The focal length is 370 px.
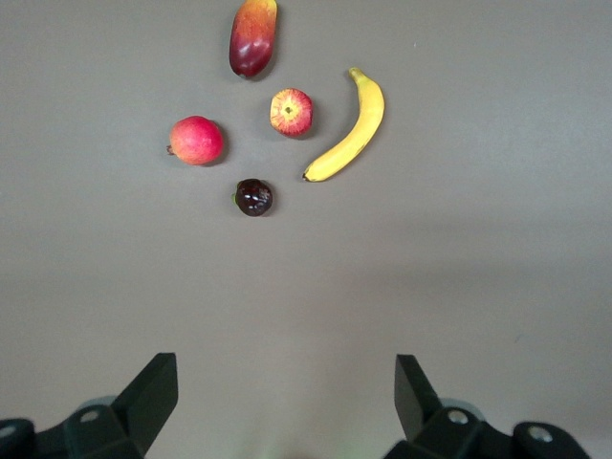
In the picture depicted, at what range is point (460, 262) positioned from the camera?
2.079 ft

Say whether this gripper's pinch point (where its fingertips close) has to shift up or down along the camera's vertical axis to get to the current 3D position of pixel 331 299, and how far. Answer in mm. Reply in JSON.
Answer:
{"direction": "down", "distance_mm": 55}

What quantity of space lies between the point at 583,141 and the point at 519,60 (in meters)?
0.167

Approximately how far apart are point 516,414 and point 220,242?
0.619m

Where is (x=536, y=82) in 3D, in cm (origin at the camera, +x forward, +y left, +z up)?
(58.6, -36.3, 24.1)

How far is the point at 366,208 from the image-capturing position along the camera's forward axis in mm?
628

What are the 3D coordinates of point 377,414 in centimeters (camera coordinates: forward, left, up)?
(68.2, -12.6, -33.5)

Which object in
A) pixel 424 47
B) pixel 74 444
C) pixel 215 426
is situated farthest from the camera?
pixel 215 426

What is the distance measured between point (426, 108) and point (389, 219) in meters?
0.190

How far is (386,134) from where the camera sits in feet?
1.998

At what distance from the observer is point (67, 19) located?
60.3 centimetres

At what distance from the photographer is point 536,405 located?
2.180 feet

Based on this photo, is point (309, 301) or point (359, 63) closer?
point (359, 63)

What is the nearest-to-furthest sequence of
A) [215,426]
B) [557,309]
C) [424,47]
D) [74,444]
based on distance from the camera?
[74,444] → [424,47] → [557,309] → [215,426]

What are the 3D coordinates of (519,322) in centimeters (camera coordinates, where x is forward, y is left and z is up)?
(64.4, -36.9, -15.6)

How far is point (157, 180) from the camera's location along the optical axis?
63.7 cm

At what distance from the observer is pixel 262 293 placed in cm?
65.9

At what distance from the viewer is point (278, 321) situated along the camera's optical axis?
0.665 meters

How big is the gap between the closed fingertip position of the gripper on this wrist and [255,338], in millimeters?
530

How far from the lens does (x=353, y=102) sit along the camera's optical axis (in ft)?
1.984

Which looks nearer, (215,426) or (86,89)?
(86,89)

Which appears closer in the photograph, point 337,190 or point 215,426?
point 337,190

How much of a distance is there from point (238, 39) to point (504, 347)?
0.673m

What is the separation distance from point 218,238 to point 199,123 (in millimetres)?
196

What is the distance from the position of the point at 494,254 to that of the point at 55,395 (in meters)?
0.853

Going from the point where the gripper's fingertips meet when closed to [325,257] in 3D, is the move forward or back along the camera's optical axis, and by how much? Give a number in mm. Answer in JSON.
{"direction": "forward", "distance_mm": 480}

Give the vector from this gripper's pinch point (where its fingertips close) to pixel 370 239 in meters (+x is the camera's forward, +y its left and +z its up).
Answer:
(0.471, -0.116, 0.052)
